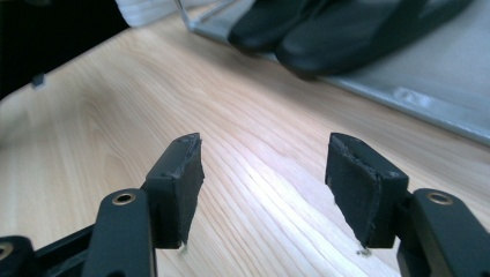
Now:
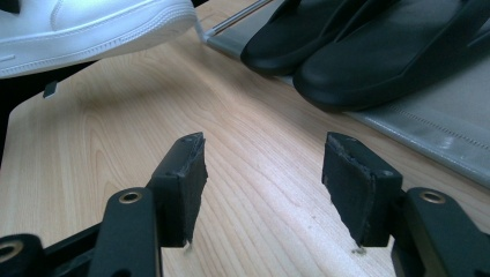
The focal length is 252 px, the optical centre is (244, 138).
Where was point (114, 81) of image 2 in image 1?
[105, 70]
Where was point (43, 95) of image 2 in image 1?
[31, 87]
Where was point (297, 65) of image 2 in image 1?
[277, 41]
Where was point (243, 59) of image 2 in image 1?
[229, 39]
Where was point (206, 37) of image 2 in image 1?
[192, 24]
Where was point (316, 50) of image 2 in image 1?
[294, 27]
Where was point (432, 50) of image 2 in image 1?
[391, 19]
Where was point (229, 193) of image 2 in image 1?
[224, 152]
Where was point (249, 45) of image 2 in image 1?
[233, 27]
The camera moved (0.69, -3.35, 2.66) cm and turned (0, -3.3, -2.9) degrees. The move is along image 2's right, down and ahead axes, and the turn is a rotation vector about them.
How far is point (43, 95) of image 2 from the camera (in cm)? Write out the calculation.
Same point in image 1: (31, 87)
Lens distortion: small
Corrected for the turn = (31, 87) rotated by (0, 3.3, 2.9) degrees = (57, 79)
Shift in y = 79 − 95 = -16 px
Pixels from centre = 79 − 138 = -59 px
Depth = (focal length × move down − pixels from centre × move ahead) ÷ shift = (252 × (-3.35) − (-59) × 2.66) ÷ (-16) = (-844.2 − (-156.94)) ÷ (-16) = -687.26 ÷ (-16) = 43.0 cm
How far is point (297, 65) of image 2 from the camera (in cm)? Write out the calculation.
Same point in image 1: (277, 41)
Lens distortion: small
Corrected for the turn = (277, 41) rotated by (0, 3.3, 2.9) degrees = (297, 42)
Shift in y = 42 − 65 = -23 px
Pixels from centre = 42 − 138 = -96 px
Depth = (focal length × move down − pixels from centre × move ahead) ÷ shift = (252 × (-3.35) − (-96) × 2.66) ÷ (-23) = (-844.2 − (-255.36)) ÷ (-23) = -588.84 ÷ (-23) = 25.6 cm
